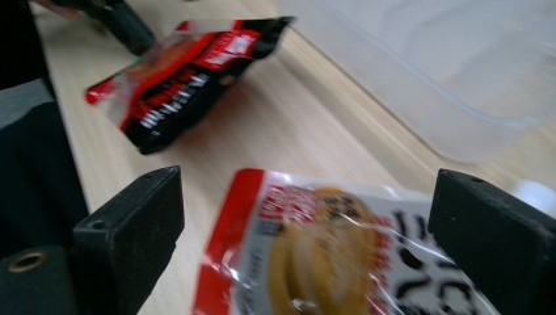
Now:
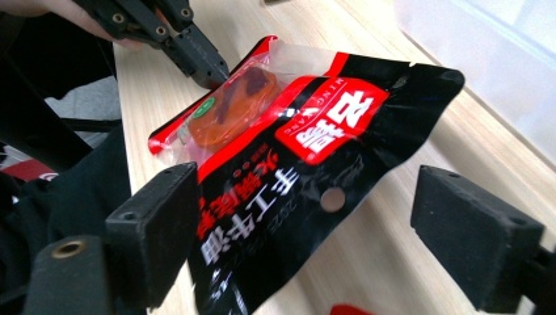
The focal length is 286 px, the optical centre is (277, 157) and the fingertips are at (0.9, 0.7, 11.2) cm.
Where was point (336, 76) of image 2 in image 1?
[231, 30]
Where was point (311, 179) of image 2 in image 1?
[217, 76]
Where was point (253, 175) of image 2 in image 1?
[177, 83]
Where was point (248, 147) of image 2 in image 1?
[174, 72]
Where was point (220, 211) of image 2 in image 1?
[154, 103]
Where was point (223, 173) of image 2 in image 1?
[155, 87]
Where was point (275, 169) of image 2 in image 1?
[194, 77]
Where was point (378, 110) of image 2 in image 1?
[256, 42]
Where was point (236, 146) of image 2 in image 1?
[165, 73]
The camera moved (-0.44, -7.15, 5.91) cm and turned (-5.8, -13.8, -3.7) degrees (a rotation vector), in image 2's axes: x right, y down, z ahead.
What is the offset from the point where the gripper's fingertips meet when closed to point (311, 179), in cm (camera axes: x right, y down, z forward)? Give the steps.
In image 1: (217, 76)
Lens distortion: small
Corrected for the turn = (217, 76) rotated by (5.8, 13.8, 3.7) degrees = (292, 44)
Shift in y = 44 - 179 = -135 px
Pixels from centre = 44 - 157 = -113 px
Depth = (focal length * move down - pixels from centre * move ahead) / shift = (286 * (-7.15) - (-113) * 5.91) / (-135) = (-2044.9 - (-667.83)) / (-135) = -1377.07 / (-135) = 10.2 cm
Right of the camera = (x - centre x) * depth / focal length = (311 - 277) * 10.2 / 286 = 1.2 cm
Down from the camera = (y - centre y) * depth / focal length = (179 - 157) * 10.2 / 286 = 0.8 cm
From the fingertips = (right, down, depth) - fingertips = (1.2, 0.8, 10.2) - (0.9, 0.7, 11.2) = (0.3, 0.1, -1.0) cm
Between the fingers? yes
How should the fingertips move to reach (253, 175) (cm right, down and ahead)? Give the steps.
In image 1: (177, 83)
Lens distortion: small
Corrected for the turn = (177, 83) rotated by (5.8, 13.8, 3.7) degrees = (253, 52)
Shift in y = 52 - 175 = -123 px
Pixels from centre = 52 - 157 = -105 px
Depth = (focal length * move down - pixels from centre * move ahead) / shift = (286 * (-7.15) - (-105) * 5.91) / (-123) = (-2044.9 - (-620.55)) / (-123) = -1424.35 / (-123) = 11.6 cm
Right of the camera = (x - centre x) * depth / focal length = (253 - 277) * 11.6 / 286 = -1.0 cm
Down from the camera = (y - centre y) * depth / focal length = (175 - 157) * 11.6 / 286 = 0.7 cm
From the fingertips = (right, down, depth) - fingertips = (-1.0, 0.7, 11.6) - (0.9, 0.7, 11.2) = (-1.9, 0.0, 0.4) cm
Between the fingers? yes
